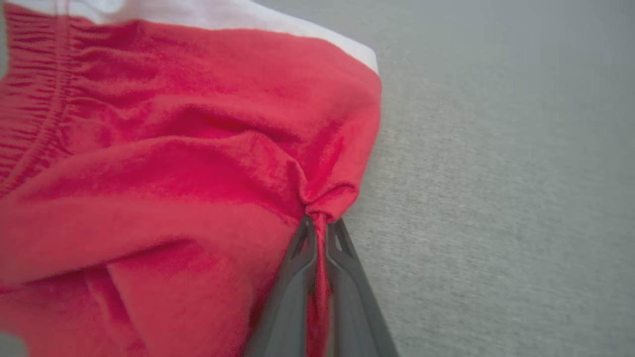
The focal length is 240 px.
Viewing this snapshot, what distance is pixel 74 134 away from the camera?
121mm

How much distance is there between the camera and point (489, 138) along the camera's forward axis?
5.08 inches

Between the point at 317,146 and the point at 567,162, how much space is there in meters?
0.134

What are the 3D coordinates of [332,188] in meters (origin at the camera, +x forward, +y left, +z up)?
(0.106, -0.007, 0.004)

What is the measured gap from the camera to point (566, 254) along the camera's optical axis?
0.100 metres

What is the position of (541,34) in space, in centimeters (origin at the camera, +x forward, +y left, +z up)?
(20.0, -19.6, 14.2)

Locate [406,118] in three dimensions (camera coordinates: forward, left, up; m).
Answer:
(0.133, -0.049, 0.044)

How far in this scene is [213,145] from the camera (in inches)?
4.57

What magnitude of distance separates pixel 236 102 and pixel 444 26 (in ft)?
0.599

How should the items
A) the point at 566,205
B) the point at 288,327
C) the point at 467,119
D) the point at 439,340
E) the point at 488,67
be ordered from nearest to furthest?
1. the point at 288,327
2. the point at 439,340
3. the point at 566,205
4. the point at 467,119
5. the point at 488,67

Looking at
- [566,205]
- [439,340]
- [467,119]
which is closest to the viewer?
[439,340]

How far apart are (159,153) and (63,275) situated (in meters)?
0.061

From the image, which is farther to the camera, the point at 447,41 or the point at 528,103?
the point at 447,41

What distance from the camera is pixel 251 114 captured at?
0.126 metres

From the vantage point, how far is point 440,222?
0.343ft

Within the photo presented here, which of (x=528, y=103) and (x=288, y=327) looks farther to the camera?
(x=528, y=103)

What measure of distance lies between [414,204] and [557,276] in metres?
0.064

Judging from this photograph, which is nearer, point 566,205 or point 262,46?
point 566,205

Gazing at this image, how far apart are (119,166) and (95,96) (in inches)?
2.40

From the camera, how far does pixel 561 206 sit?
11.2 cm

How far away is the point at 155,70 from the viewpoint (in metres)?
0.145

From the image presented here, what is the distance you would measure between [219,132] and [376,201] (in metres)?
0.089

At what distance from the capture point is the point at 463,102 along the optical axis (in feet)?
0.467
